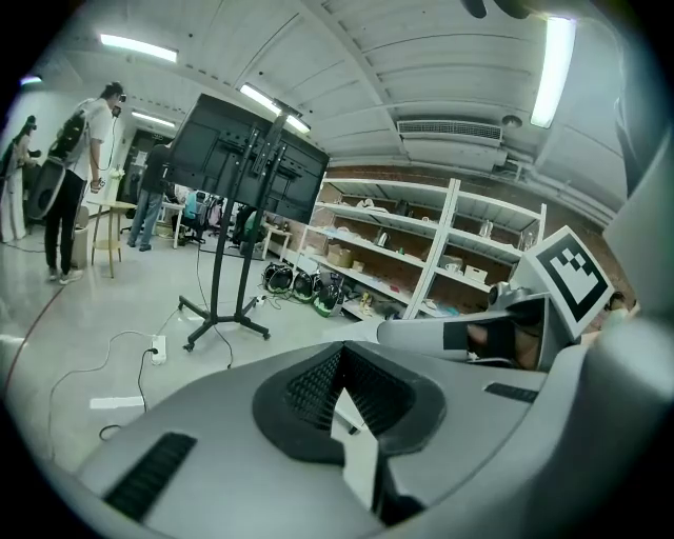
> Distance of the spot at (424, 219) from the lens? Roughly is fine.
65 in from the camera.
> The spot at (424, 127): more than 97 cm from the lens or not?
Yes.
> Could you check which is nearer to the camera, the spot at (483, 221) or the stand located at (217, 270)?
Going with the stand located at (217, 270).
